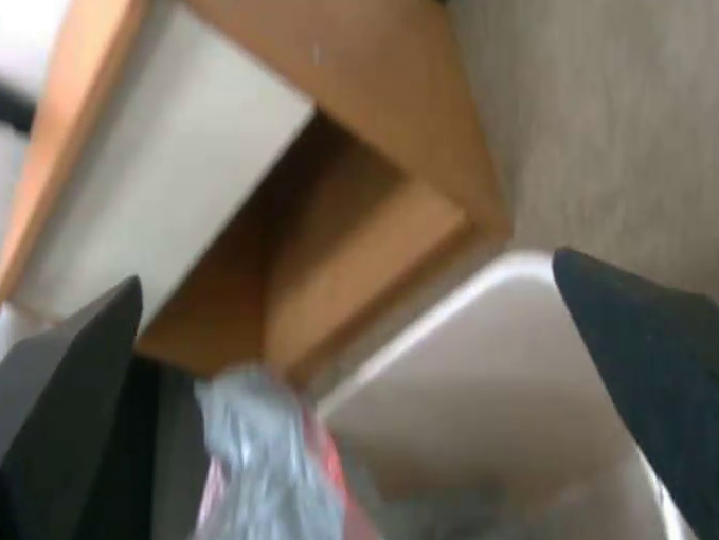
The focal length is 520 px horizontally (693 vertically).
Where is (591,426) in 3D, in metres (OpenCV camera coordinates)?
(0.175, 0.088, 0.415)

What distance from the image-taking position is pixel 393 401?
0.361 meters

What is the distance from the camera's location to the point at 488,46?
0.693 m

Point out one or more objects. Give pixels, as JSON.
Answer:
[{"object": "can", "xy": [446, 311]}, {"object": "bag", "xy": [265, 489]}]

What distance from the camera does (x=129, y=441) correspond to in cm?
67.2

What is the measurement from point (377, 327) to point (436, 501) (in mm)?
257

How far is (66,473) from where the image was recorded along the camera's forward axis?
0.289 ft

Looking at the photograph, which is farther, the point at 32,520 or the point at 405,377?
the point at 405,377

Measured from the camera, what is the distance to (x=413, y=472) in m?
0.441

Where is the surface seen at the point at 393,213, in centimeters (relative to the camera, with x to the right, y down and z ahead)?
(4.2, -5.4, 65.4)

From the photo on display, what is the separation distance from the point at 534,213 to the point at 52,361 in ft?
1.868

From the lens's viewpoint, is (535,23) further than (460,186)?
Yes

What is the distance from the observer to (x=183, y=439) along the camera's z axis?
74.8cm

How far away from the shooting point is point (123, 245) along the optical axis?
19.59 inches

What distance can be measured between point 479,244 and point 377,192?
0.461ft

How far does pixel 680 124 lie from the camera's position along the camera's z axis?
0.506 meters

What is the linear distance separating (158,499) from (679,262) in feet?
2.079

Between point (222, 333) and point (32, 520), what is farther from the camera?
point (222, 333)
